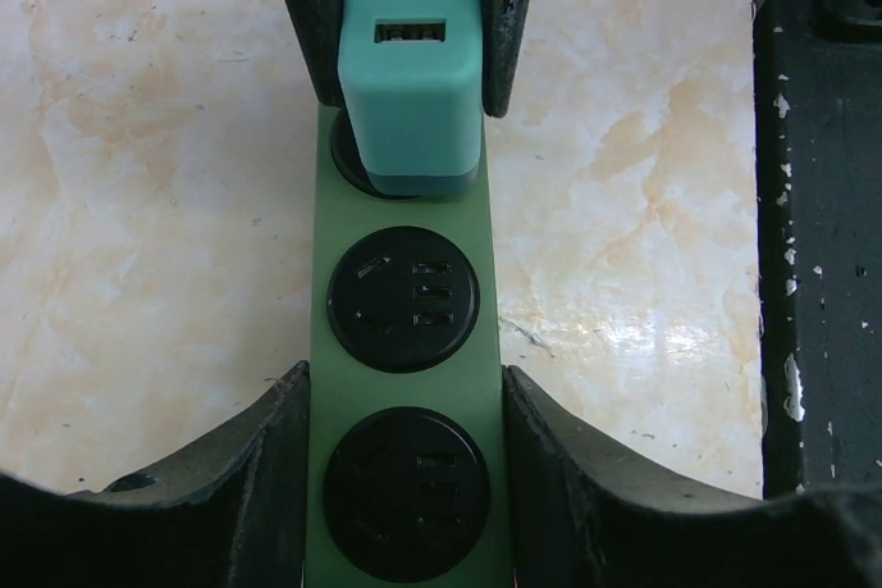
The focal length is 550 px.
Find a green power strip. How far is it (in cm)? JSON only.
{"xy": [455, 387], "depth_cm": 12.7}
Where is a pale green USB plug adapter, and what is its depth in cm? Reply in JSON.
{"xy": [410, 64], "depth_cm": 9.4}
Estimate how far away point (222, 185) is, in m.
0.182
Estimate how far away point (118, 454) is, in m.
0.157
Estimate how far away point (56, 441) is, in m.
0.159
